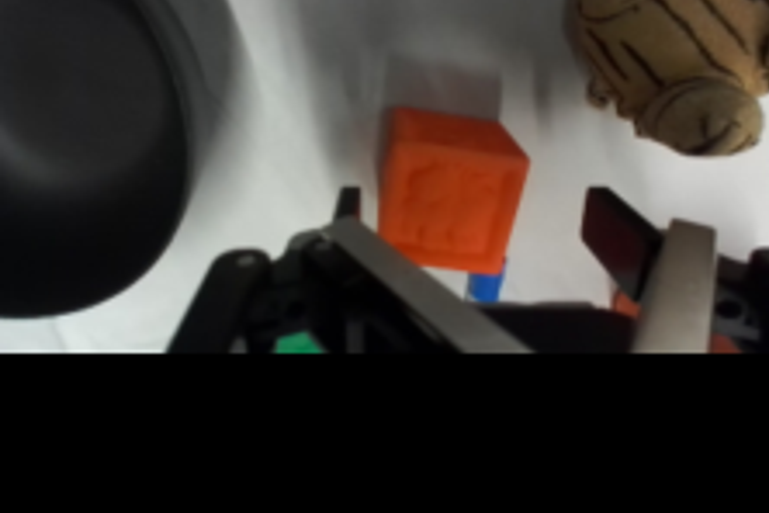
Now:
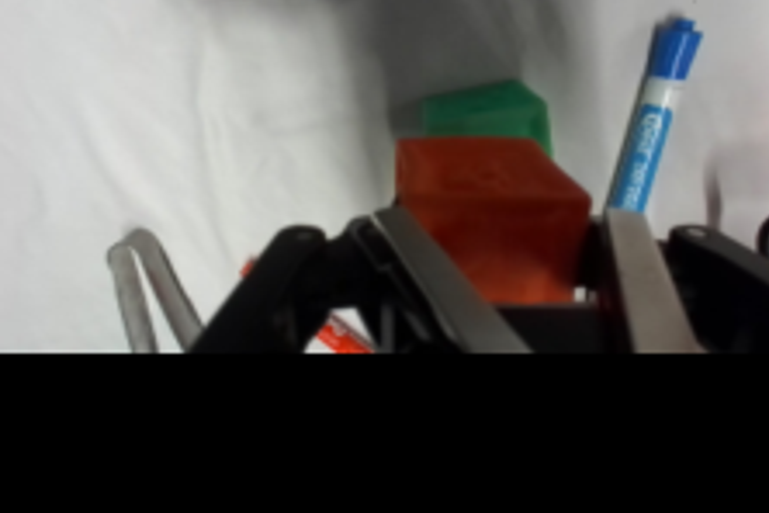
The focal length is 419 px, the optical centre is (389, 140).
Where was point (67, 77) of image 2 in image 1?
out of view
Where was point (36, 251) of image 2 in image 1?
out of view
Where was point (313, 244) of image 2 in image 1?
on the gripper
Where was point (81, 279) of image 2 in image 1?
out of view
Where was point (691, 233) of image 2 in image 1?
on the gripper
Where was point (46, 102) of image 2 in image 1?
out of view
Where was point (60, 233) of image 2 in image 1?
out of view
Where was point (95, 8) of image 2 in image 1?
out of view
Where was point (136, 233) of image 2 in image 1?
out of view
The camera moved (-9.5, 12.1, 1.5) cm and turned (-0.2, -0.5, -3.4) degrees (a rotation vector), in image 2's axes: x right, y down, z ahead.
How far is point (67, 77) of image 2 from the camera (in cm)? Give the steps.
Same point in image 1: out of view, so can't triangulate
Depth ≈ 24.1 cm
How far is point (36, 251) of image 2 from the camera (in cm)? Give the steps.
Same point in image 1: out of view, so can't triangulate
Depth ≈ 27.8 cm
